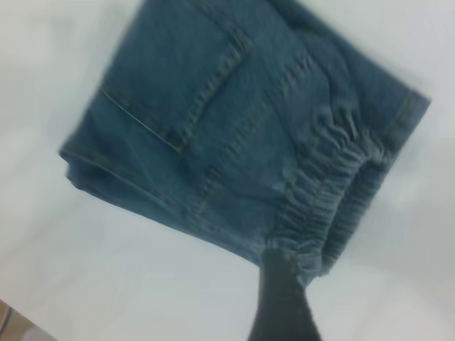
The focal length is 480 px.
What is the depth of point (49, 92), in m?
0.50
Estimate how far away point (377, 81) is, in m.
0.41
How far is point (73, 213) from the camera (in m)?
0.49
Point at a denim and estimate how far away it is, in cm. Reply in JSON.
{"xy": [237, 126], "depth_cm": 44.0}
